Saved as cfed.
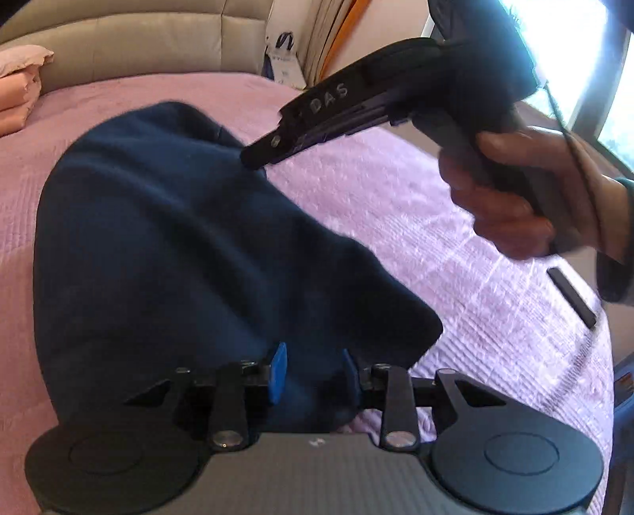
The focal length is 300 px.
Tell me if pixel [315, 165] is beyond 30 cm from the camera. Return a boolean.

True

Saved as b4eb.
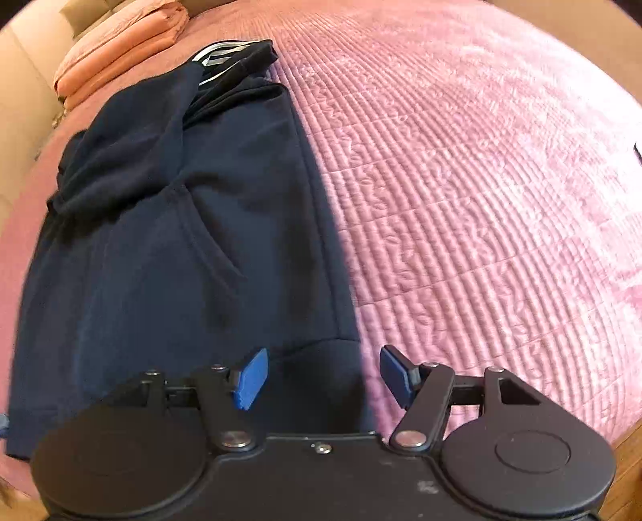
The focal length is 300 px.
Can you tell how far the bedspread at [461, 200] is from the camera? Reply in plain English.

The bedspread at [461, 200] has a depth from the camera of 22.3 cm.

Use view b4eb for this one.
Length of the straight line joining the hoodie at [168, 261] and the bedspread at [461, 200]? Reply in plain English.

distance from the hoodie at [168, 261] to the bedspread at [461, 200] is roughly 25.4 cm

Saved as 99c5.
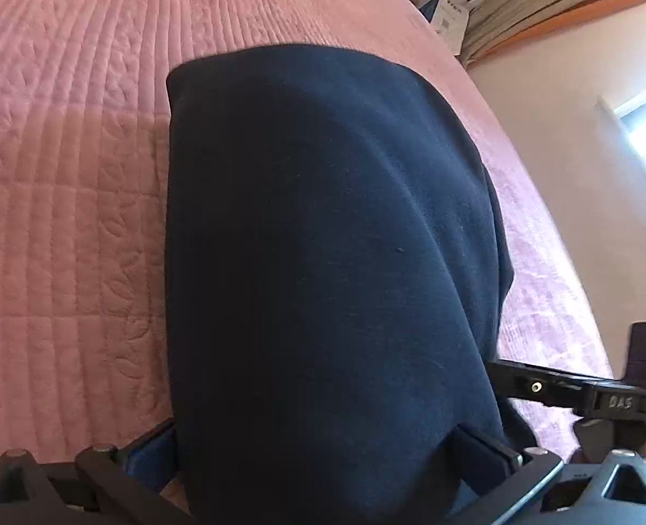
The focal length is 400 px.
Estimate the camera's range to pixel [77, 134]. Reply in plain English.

Pixel [77, 134] lies at roughly 21.0 cm from the camera.

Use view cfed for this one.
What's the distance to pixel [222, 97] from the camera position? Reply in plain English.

Pixel [222, 97] has a depth from the camera of 81.2 cm.

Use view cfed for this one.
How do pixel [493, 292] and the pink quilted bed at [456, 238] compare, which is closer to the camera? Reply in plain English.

Depth-wise, of pixel [493, 292] and the pink quilted bed at [456, 238], the nearer is pixel [493, 292].

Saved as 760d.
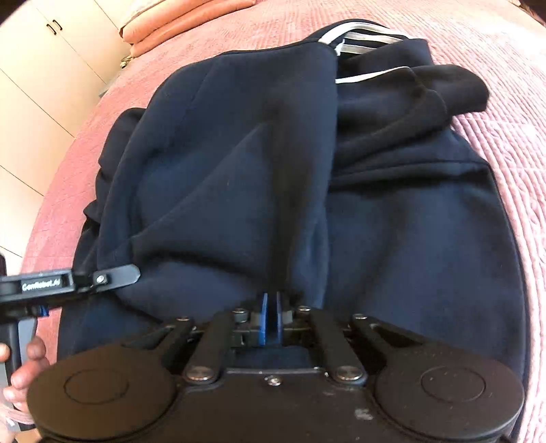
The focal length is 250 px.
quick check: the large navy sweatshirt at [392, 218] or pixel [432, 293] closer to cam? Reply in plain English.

Measured from the camera, the closer of the large navy sweatshirt at [392, 218] and pixel [432, 293] is pixel [432, 293].

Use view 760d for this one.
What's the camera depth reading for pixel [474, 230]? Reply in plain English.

As far as I can tell, pixel [474, 230] is 13.1 cm from the camera.

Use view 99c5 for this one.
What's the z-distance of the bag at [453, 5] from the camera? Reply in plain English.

The range from the camera to the bag at [453, 5] is 159.7 cm.

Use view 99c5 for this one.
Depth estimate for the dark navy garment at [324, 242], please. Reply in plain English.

The camera's distance to the dark navy garment at [324, 242] comes out to 14.5 cm.

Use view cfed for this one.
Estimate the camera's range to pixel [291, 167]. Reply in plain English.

From the lens, pixel [291, 167] is about 50.5 cm away.

